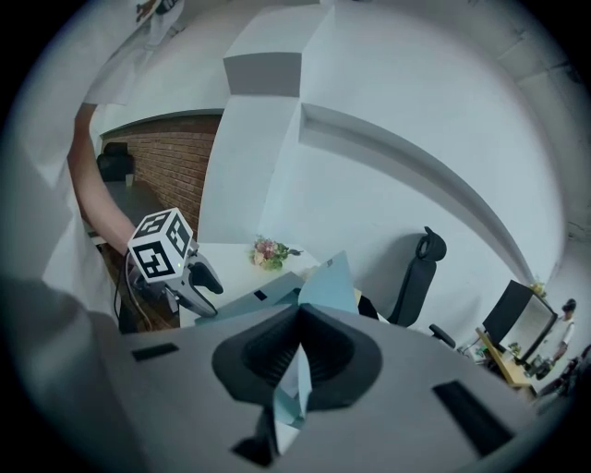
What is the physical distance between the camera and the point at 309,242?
2.827 ft

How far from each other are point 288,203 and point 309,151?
327 millimetres

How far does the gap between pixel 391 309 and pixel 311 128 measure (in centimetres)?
134.6

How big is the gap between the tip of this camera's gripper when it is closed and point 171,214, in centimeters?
19.5

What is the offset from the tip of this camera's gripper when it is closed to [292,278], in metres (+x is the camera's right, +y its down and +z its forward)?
(-0.017, 0.088, 0.325)

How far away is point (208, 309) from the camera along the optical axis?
0.210 metres

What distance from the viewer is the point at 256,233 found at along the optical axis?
2.255 feet

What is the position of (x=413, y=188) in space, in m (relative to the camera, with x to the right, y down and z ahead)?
(0.663, -0.265, 0.663)

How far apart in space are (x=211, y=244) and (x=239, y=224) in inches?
7.61

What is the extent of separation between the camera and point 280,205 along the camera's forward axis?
0.828 meters

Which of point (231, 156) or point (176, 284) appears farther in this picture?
point (231, 156)

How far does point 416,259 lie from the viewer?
21.40 inches

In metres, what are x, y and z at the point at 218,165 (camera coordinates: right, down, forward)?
(-0.432, -0.363, 0.634)

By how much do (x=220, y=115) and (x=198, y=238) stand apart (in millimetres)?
879

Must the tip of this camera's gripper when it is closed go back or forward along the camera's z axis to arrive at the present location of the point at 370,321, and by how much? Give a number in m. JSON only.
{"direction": "back", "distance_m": 0.035}

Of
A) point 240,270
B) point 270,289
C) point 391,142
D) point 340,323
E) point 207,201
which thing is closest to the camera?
point 340,323

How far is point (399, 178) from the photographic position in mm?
665

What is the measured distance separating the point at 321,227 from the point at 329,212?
10.3cm

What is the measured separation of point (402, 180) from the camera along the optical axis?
664 mm

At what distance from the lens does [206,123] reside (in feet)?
2.506

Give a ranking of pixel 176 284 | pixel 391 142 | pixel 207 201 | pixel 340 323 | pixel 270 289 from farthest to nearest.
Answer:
pixel 207 201 > pixel 391 142 > pixel 270 289 > pixel 176 284 > pixel 340 323

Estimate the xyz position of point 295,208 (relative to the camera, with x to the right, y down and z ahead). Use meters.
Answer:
(-0.023, -0.153, 0.817)

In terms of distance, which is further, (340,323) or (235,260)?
(235,260)

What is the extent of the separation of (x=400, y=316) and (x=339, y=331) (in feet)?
2.503

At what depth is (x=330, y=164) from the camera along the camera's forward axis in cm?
71.7

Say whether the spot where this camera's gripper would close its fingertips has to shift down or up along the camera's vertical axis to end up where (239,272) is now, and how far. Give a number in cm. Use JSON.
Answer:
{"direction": "down", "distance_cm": 7.9}

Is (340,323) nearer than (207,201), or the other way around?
(340,323)
